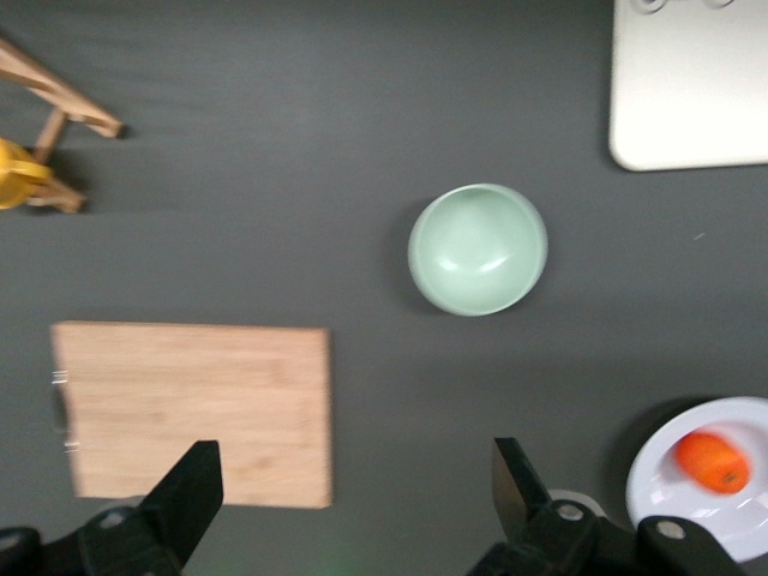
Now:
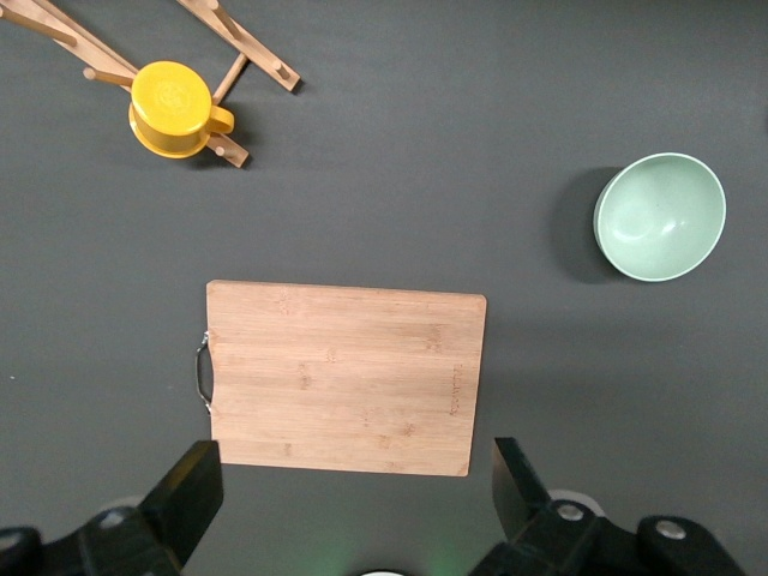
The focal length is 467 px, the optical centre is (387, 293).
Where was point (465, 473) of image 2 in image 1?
[325, 504]
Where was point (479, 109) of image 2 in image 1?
[301, 146]
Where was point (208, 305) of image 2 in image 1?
[56, 345]
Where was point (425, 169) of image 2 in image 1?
[254, 207]
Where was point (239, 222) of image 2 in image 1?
[82, 265]
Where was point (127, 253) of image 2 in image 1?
out of view
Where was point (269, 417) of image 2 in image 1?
[128, 451]
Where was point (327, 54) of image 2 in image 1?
[147, 99]
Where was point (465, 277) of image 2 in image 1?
[304, 312]
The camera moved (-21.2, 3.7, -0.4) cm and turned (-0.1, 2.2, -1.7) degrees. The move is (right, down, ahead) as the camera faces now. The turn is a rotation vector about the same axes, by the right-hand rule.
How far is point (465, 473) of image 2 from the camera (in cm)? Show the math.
In image 1: (325, 504)
Lens distortion: small
Without the rotation = (325, 504) rotated by (0.1, -2.2, 1.7) degrees = (300, 502)
Shift in x = 300 - 465 = -165 px
Pixels from centre = 300 - 387 = -87 px
Depth = (focal length · move right - pixels from centre · move ahead) / shift = (467 · (-21.2) - (-87) · (-0.4)) / (-165) = (-9900.4 - 34.8) / (-165) = -9935.2 / (-165) = 60.2 cm
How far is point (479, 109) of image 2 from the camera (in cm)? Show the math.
In image 1: (301, 146)
Lens distortion: small
Without the rotation = (301, 146) rotated by (0.1, -2.2, 1.7) degrees = (287, 141)
Shift in x = 287 - 479 = -192 px
Pixels from centre = 287 - 387 = -100 px
Depth = (focal length · move right - pixels from centre · move ahead) / shift = (467 · (-21.2) - (-100) · (-0.4)) / (-192) = (-9900.4 - 40) / (-192) = -9940.4 / (-192) = 51.8 cm
